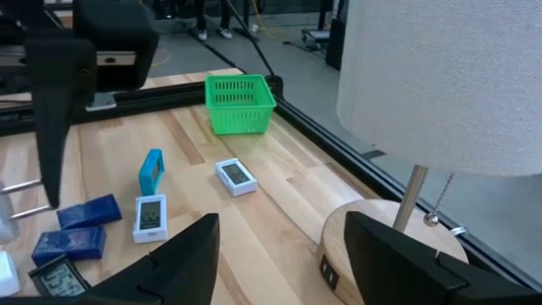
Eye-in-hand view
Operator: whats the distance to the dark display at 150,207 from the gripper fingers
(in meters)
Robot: I estimate 0.301 m.
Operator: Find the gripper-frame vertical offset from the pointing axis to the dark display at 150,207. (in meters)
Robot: The gripper should go 0.111 m down.
